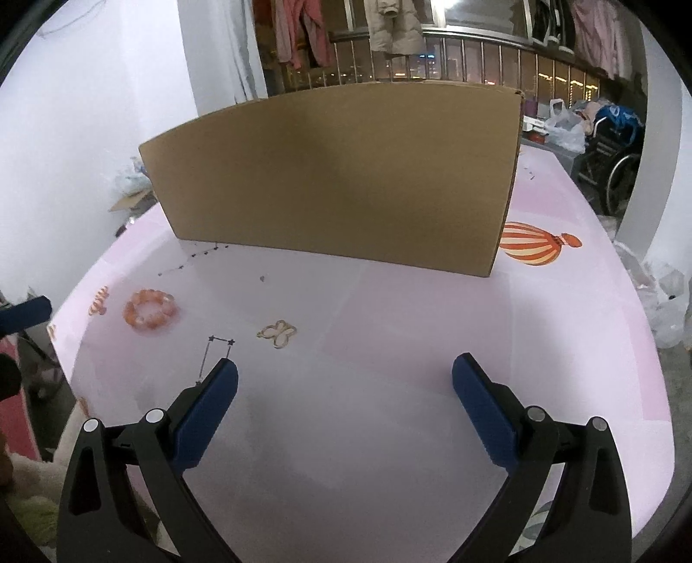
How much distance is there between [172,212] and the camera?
0.221m

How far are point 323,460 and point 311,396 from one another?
3.3 centimetres

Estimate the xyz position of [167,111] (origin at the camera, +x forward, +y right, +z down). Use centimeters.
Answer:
(94.6, -94.1, -94.1)

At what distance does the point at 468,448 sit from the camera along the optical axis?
9.2 cm

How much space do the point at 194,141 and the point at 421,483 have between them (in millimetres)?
243

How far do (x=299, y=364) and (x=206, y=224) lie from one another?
6.41 inches

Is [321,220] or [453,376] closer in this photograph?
[453,376]

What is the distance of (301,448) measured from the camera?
0.338 ft

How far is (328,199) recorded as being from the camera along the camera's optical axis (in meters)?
0.158

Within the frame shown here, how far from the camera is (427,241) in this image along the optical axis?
15.6 cm

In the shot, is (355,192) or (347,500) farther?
(355,192)

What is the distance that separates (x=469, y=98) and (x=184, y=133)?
0.607ft

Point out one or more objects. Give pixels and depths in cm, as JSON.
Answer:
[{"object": "table", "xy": [389, 329], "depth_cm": 14.5}]

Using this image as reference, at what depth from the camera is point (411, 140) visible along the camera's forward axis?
0.114 m

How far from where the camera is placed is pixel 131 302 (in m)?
0.179

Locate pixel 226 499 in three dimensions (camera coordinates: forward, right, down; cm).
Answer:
(8.4, -5.4, 9.7)

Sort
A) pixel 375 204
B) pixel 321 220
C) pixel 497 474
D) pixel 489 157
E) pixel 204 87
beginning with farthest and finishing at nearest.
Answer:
pixel 204 87 > pixel 321 220 > pixel 375 204 > pixel 489 157 > pixel 497 474

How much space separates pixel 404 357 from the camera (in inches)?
5.16
